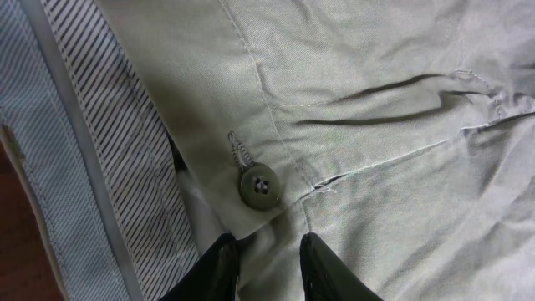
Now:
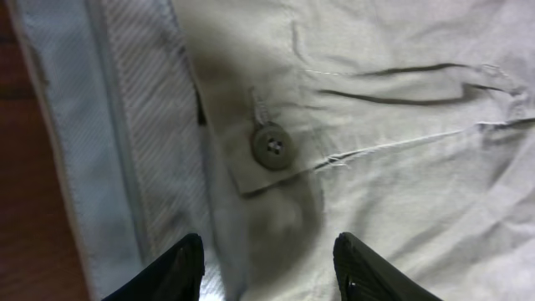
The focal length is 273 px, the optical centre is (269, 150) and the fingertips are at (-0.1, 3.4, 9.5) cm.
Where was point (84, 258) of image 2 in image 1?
out of view
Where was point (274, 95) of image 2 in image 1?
[253, 136]
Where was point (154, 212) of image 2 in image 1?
[142, 264]
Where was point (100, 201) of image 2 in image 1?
[89, 261]
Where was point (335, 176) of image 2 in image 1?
[321, 202]
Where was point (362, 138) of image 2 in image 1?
[345, 161]
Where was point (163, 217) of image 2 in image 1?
[152, 267]
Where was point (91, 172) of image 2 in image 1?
[75, 236]
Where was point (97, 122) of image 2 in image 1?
[74, 186]
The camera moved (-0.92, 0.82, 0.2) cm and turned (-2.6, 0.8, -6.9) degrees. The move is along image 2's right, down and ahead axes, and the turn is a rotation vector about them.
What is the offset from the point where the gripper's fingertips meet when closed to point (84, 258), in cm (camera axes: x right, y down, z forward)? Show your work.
In image 1: out of view, so can't triangulate
Depth by eye ≈ 8.3 cm
Right of the camera = (x - centre x) * depth / focal length = (84 - 269) * 8.3 / 273 = -5.6 cm
Down from the camera = (y - centre y) * depth / focal length = (258 - 150) * 8.3 / 273 = 3.3 cm
Offset = (right, down, depth) - fingertips = (-5.6, 3.3, 8.3) - (-0.1, 3.4, 9.5) = (-5.5, -0.1, -1.2) cm
Between the fingers? no
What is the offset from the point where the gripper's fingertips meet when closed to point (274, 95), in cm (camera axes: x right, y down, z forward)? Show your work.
In image 1: (253, 136)
Lens distortion: small
Corrected for the turn = (253, 136) rotated by (2.6, -0.8, 6.9) degrees = (252, 121)
Disparity in y = 121 - 95 = 26 px
Pixels from centre = 121 - 150 = -29 px
Depth = (focal length * move down - pixels from centre * move ahead) / disparity = (273 * 0.82 - (-29) * 0.2) / 26 = (223.86 - (-5.8)) / 26 = 229.66 / 26 = 8.8 cm
Right of the camera = (x - centre x) * depth / focal length = (274 - 269) * 8.8 / 273 = 0.2 cm
Down from the camera = (y - centre y) * depth / focal length = (95 - 150) * 8.8 / 273 = -1.8 cm
Offset = (right, down, depth) - fingertips = (0.2, -1.8, 8.8) - (-0.1, 3.4, 9.5) = (0.3, -5.2, -0.7) cm
Between the fingers? no
